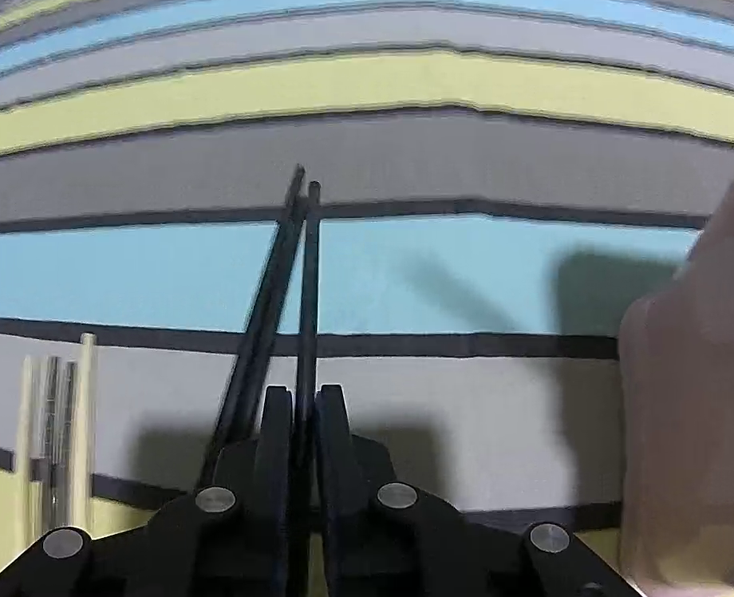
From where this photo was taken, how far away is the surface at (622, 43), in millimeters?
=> 228 mm
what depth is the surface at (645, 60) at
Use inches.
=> 8.7 in
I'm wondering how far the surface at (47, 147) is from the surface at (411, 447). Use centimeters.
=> 22.7 cm
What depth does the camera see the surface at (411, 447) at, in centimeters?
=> 13.0 cm
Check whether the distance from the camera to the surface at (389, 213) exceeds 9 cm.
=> yep
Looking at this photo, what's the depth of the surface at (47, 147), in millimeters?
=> 207 mm
